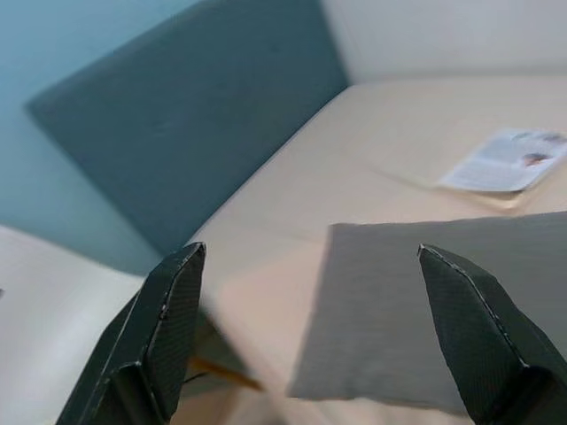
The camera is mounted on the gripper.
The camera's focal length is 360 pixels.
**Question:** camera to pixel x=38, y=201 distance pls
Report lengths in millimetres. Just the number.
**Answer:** 866

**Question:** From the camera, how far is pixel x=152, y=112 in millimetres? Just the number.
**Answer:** 887

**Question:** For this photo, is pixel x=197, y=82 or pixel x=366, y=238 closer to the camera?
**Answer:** pixel x=366, y=238

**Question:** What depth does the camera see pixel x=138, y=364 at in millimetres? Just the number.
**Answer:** 67

